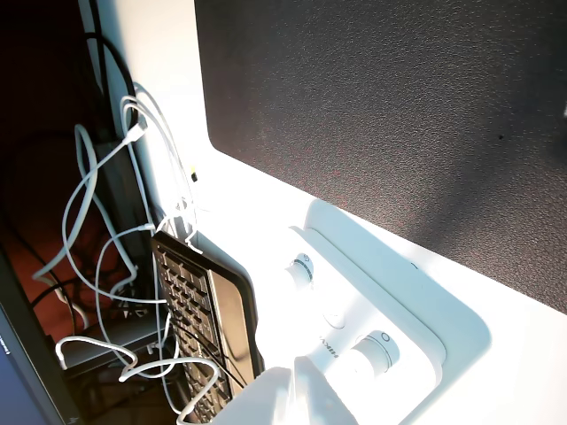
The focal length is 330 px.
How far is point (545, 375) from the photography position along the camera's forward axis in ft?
0.27

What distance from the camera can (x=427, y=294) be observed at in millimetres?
107

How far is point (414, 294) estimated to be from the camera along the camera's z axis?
0.369 ft

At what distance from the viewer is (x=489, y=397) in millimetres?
98

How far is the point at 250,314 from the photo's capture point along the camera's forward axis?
217 mm

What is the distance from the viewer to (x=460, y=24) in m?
0.07

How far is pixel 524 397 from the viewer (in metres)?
0.09

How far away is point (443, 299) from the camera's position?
4.02 inches

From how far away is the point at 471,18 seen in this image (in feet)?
0.24
